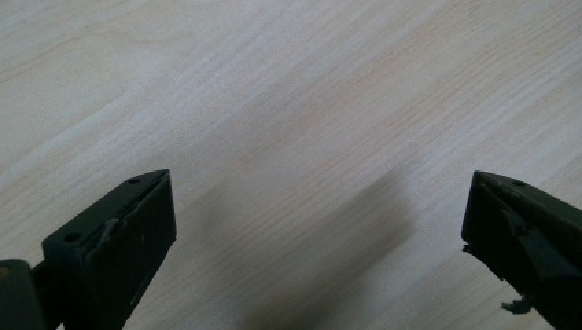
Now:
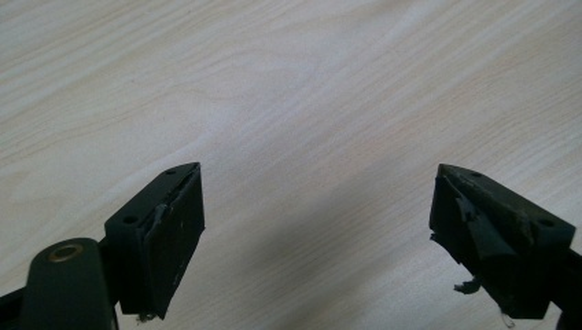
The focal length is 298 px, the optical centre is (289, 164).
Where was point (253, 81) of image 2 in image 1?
[188, 17]
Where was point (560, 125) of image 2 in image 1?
[545, 56]
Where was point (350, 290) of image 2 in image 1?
[323, 259]
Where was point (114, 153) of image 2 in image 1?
[11, 119]
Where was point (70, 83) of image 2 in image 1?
out of view
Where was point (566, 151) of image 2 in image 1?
[550, 85]
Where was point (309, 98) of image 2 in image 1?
[261, 35]
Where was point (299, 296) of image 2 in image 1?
[266, 271]
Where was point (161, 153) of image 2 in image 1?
[77, 115]
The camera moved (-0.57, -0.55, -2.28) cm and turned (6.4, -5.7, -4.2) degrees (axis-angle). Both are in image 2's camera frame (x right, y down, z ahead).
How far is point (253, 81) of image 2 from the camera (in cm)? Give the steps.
Match in image 1: (188, 17)
Lens distortion: small
With the camera's turn undone = (188, 17) rotated by (-6.4, 5.7, 4.2) degrees = (233, 54)
Parallax in y = 54 - 81 = -27 px
Pixels from centre = 54 - 164 = -110 px
Depth = (focal length · move down - pixels from centre · move ahead) / parallax = (298 · (-0.55) - (-110) · (-2.28)) / (-27) = (-163.9 - 250.8) / (-27) = -414.7 / (-27) = 15.4 cm
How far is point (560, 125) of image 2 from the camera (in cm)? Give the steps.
Match in image 1: (545, 56)
Lens distortion: small
With the camera's turn undone = (545, 56) rotated by (-6.4, 5.7, 4.2) degrees = (599, 105)
Parallax in x = 599 - 560 = 39 px
Pixels from centre = 599 - 289 = 310 px
Depth = (focal length · move right - pixels from centre · move ahead) / parallax = (298 · (-0.57) - 310 · (-2.28)) / 39 = (-169.86 - (-706.8)) / 39 = 536.94 / 39 = 13.8 cm
